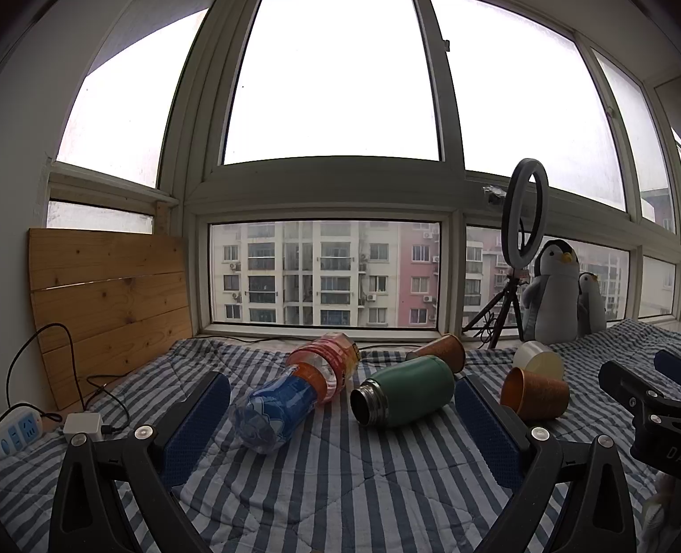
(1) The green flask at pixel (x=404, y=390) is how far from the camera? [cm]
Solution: 28.1 cm
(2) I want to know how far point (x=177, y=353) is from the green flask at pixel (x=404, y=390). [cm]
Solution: 45.2 cm
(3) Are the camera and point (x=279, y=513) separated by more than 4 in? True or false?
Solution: True
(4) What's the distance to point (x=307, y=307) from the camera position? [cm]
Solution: 71.8 cm
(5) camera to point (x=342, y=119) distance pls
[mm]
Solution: 637 mm
